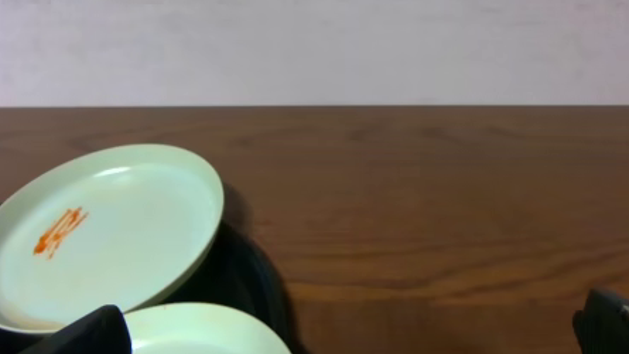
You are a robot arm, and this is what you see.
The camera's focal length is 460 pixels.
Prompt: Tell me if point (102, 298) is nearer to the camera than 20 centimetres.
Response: No.

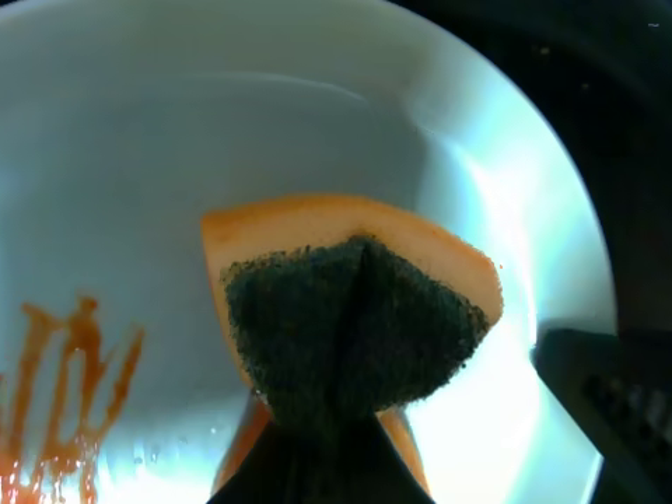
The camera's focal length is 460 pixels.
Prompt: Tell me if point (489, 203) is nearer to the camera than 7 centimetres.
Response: No.

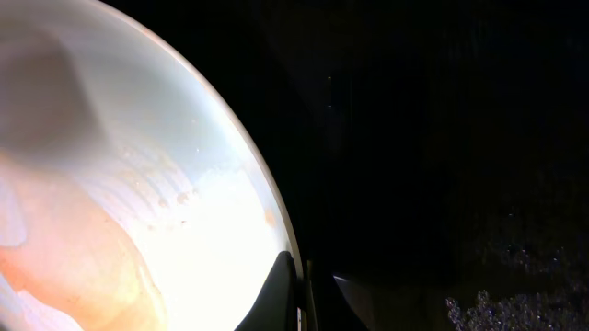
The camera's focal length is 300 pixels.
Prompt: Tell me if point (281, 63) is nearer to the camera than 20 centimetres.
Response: Yes.

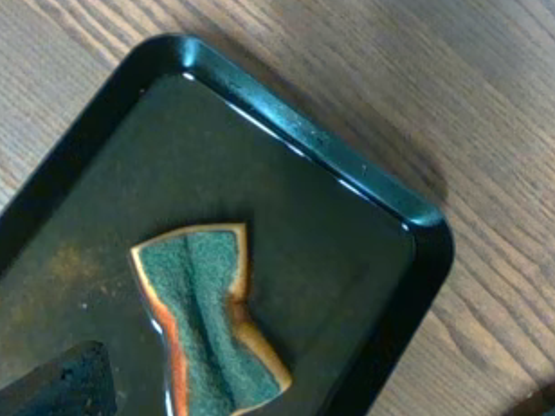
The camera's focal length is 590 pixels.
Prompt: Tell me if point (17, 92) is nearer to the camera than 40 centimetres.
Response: Yes.

